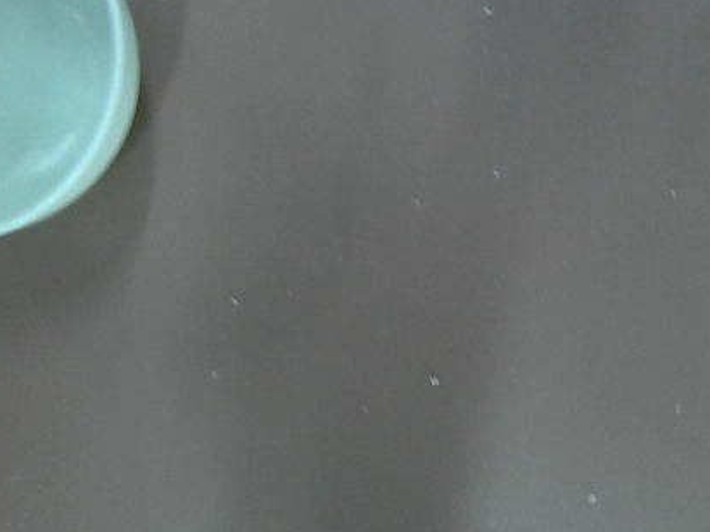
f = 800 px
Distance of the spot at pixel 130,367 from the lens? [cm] 34.2cm
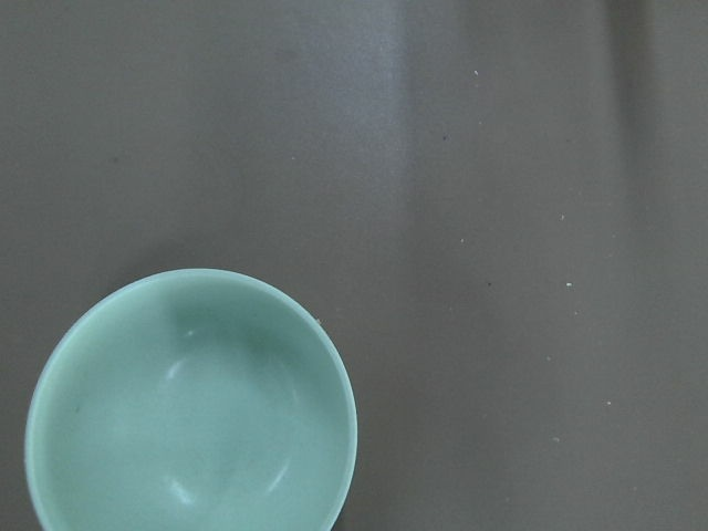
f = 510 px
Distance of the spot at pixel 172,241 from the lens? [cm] 27.6cm
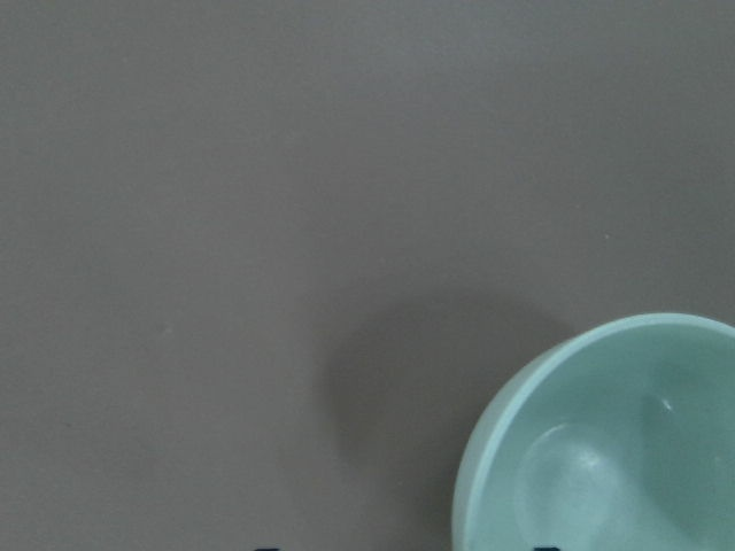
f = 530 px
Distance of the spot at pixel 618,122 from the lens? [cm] 22.7cm
